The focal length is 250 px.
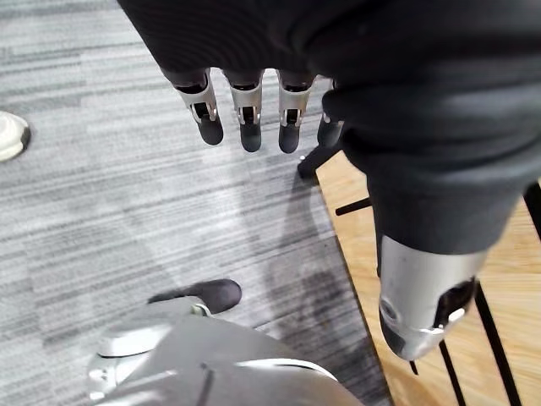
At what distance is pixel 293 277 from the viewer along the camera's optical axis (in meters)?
0.615

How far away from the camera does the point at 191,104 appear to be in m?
0.137

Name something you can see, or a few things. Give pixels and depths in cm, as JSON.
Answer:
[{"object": "floor", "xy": [101, 194], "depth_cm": 54.7}]

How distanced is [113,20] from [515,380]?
1.020 meters

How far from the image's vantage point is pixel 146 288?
1.745 ft

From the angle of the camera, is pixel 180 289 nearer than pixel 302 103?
No

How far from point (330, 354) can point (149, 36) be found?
668 millimetres

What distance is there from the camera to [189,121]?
62.7 centimetres

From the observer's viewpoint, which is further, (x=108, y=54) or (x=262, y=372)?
(x=108, y=54)

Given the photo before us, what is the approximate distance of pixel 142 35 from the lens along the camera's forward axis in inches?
3.20

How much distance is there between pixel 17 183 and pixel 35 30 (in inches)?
14.59

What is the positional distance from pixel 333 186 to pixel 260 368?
1.404 feet

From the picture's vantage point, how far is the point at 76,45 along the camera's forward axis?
23.44 inches

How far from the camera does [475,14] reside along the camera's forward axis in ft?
0.122

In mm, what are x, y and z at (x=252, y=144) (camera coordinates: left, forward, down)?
(18, 187, -49)

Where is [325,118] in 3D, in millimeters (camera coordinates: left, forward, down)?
(-27, 144, -52)

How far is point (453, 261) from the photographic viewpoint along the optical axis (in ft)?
0.226

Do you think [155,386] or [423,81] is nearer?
[423,81]
